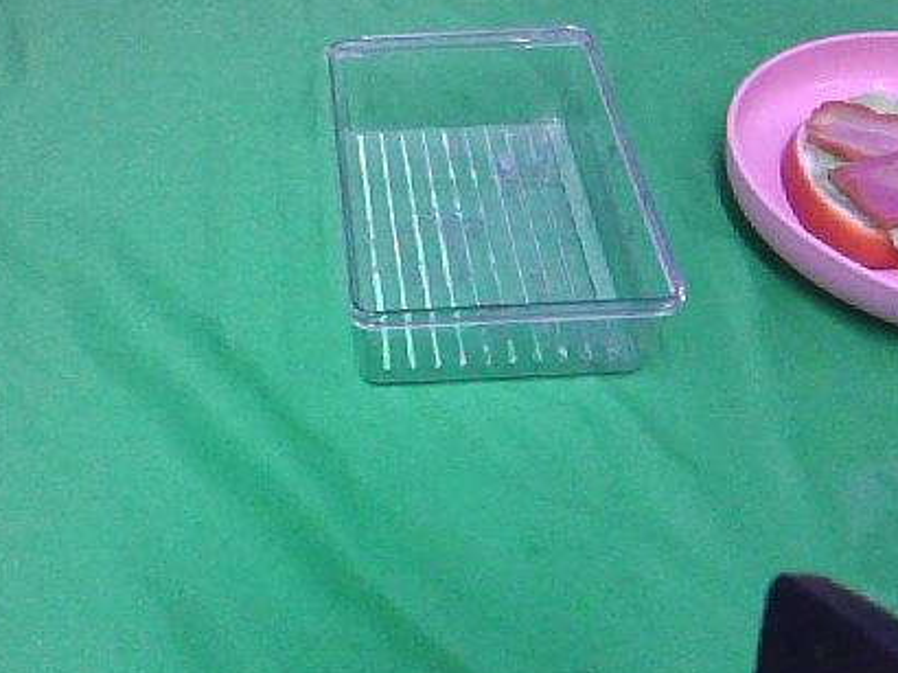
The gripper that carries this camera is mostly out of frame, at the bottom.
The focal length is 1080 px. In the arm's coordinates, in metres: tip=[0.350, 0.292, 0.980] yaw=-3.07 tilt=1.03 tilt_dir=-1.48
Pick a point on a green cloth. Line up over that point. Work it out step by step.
Green cloth: pixel (283, 649)
Spot straight below the gripper: below the image
Error right in the image ≈ -0.012 m
Error up in the image ≈ 0.110 m
Image right, in the arm's axes = (cos(yaw), sin(yaw)) = (cos(-3.07), sin(-3.07)) = (-0.997, -0.072)
Image up, in the arm's axes = (-sin(yaw), cos(yaw)) = (0.072, -0.997)
Move = error right * image right + error up * image up = -0.012 * (-0.997, -0.072) + 0.110 * (0.072, -0.997) = (0.020, -0.109) m
New position = tip + move = (0.350, 0.292) + (0.020, -0.109) = (0.370, 0.183) m
Length of the move = sqrt(0.020^2 + (-0.109)^2) = 0.111 m
Already lined up (within 0.02 m)? 0.111 >= 0.02, so no
